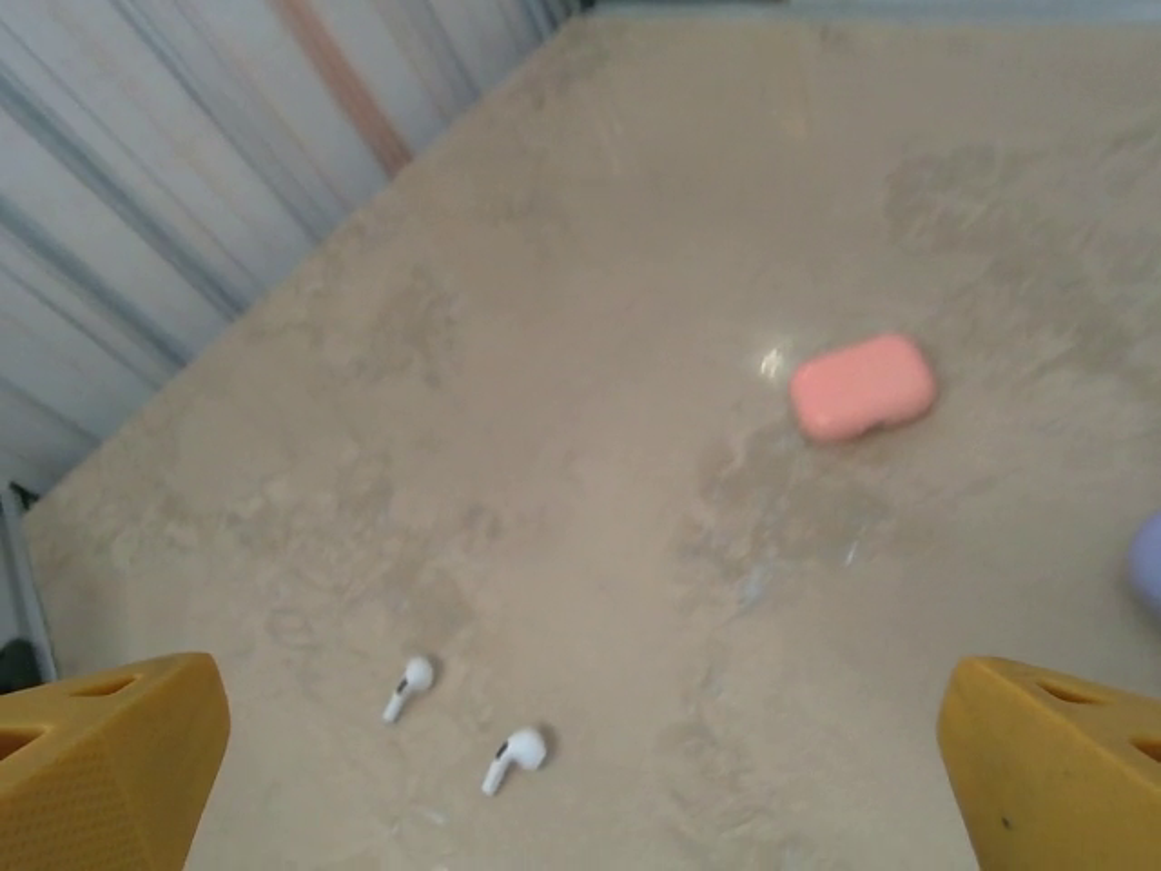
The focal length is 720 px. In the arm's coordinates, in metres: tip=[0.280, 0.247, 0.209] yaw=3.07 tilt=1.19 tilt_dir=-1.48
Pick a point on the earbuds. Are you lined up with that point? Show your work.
Earbuds: pixel (409, 686)
Going straight down, the gripper lands: below the image
Error right in the image: about -0.167 m
Error up in the image: about 0.086 m
Image right, in the arm's axes = (cos(yaw), sin(yaw)) = (cos(3.07), sin(3.07)) = (-0.997, 0.072)
Image up, in the arm's axes = (-sin(yaw), cos(yaw)) = (-0.072, -0.997)
Move = error right * image right + error up * image up = -0.167 * (-0.997, 0.072) + 0.086 * (-0.072, -0.997) = (0.160, -0.098) m
New position = tip + move = (0.280, 0.247) + (0.160, -0.098) = (0.440, 0.149) m
Length of the move = sqrt(0.160^2 + (-0.098)^2) = 0.188 m
Lined up (within 0.02 m)? 0.188 >= 0.02, so no
